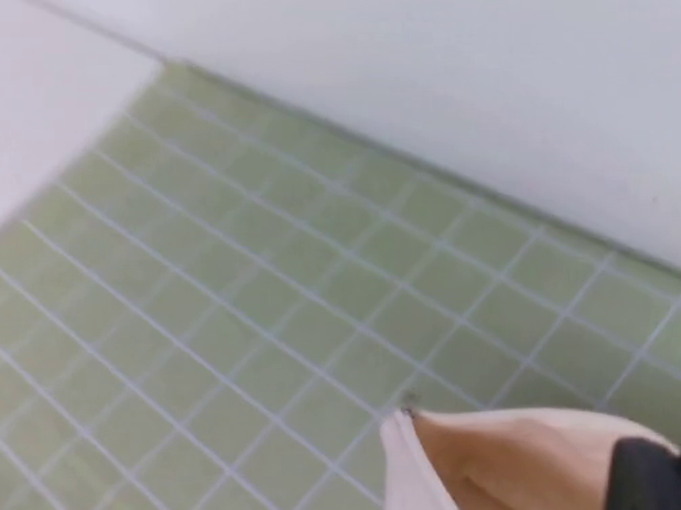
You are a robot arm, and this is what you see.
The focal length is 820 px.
Prompt: Compute the depth of the point at <547, 398> in camera coordinates. (in cm)
Response: Somewhere near 46.4 cm.

Prompt: How far into the scene is the point at <260, 31>, counting from the camera in cm?
Response: About 61.5 cm from the camera.

Prompt: The point at <260, 31> and the point at <547, 398>: distance in cm?
Response: 33.9 cm or so.

Prompt: The point at <65, 230> is how far from the camera in cm?
Response: 63.3 cm or so.

Prompt: How far is the point at <87, 98> located from the point at <447, 379> in cm?
Response: I get 42.7 cm.

Prompt: Give me the direct distance from the point at <65, 230> to the point at <220, 60>. (in cm)
Response: Roughly 19.0 cm.

Prompt: Which is closest to the camera between the point at <447, 379> and the point at <220, 60>?
Response: The point at <447, 379>, I think.

